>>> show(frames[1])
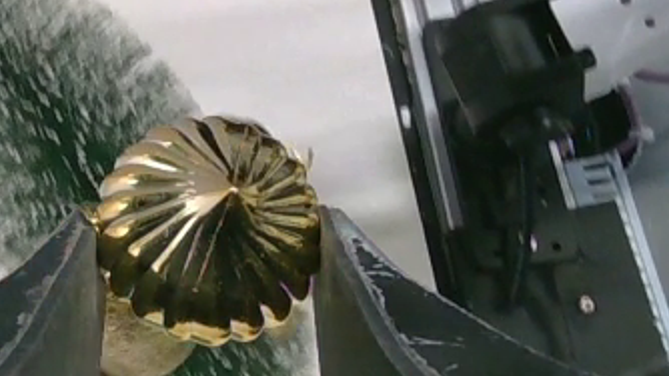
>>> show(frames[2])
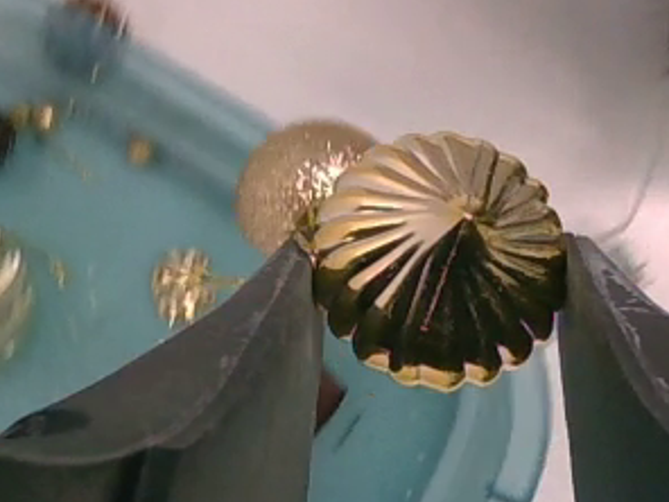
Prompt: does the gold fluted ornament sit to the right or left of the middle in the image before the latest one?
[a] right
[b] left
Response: [b] left

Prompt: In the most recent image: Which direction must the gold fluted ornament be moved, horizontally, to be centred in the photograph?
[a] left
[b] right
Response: [a] left

